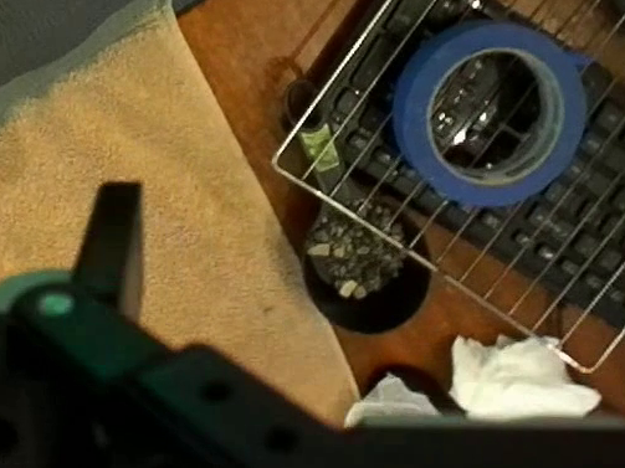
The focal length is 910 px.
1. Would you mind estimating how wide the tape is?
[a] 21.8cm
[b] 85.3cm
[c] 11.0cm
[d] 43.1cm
c
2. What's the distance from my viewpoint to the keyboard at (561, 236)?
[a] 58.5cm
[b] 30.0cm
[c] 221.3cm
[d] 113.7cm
a
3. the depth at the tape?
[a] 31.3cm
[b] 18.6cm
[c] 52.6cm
c
